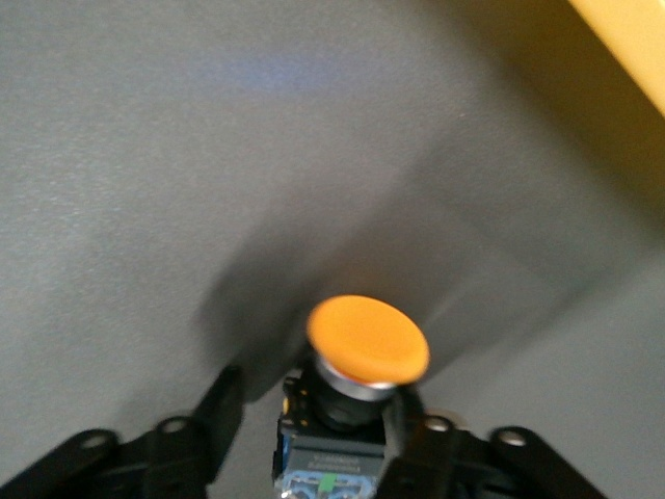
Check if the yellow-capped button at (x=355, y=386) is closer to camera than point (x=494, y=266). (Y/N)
Y

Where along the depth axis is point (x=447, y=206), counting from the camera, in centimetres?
approx. 13.7 cm

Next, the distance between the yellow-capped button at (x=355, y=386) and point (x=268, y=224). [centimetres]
approx. 5.7 cm

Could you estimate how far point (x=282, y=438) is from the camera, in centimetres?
approx. 12.4 cm

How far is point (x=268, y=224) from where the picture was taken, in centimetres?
approx. 13.1 cm

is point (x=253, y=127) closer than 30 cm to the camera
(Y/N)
Y

